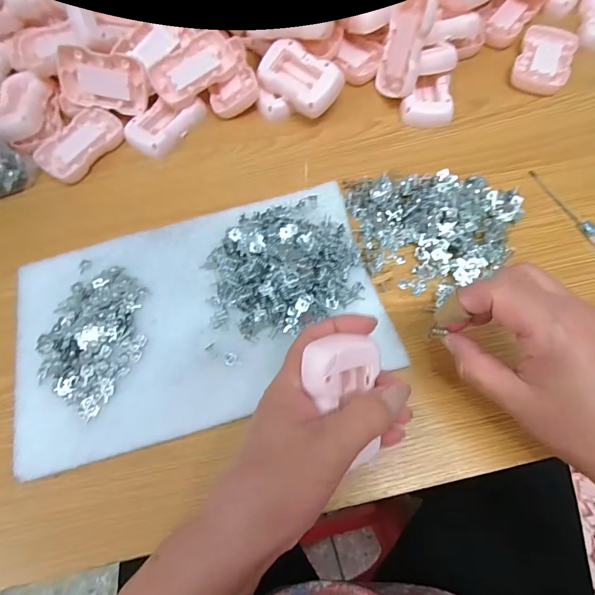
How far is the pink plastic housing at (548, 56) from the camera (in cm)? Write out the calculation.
Endpoints: (555, 27), (532, 94)
Actual span ≈ 7.8 cm
Span in the image = √((555 - 532)² + (94 - 27)²) = 71 px
Focal length ≈ 380 px
Depth = focal length × actual span / span in the image = 380 × 7.8 / 71 = 41.7 cm
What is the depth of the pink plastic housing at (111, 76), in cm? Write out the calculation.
Endpoints: (57, 74), (153, 93)
Actual span ≈ 10.1 cm
Span in the image = √((153 - 57)² + (93 - 74)²) = 98 px
Depth = focal length × actual span / span in the image = 380 × 10.1 / 98 = 39.2 cm
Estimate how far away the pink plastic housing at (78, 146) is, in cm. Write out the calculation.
Endpoints: (47, 174), (113, 114)
Actual span ≈ 9.5 cm
Span in the image = √((113 - 47)² + (174 - 114)²) = 89 px
Depth = focal length × actual span / span in the image = 380 × 9.5 / 89 = 40.6 cm
